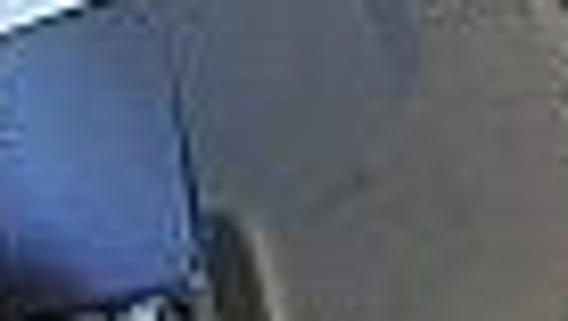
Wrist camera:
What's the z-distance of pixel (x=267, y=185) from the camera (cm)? The camera is 42.9 centimetres from pixel (x=267, y=185).
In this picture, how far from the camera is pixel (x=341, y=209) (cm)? About 42.0 centimetres from the camera.
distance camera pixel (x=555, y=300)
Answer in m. 0.392 metres.
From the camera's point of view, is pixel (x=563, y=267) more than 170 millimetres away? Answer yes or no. Yes
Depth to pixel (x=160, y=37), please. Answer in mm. 479 millimetres.
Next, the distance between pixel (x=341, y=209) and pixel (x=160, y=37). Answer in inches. About 6.5 inches.
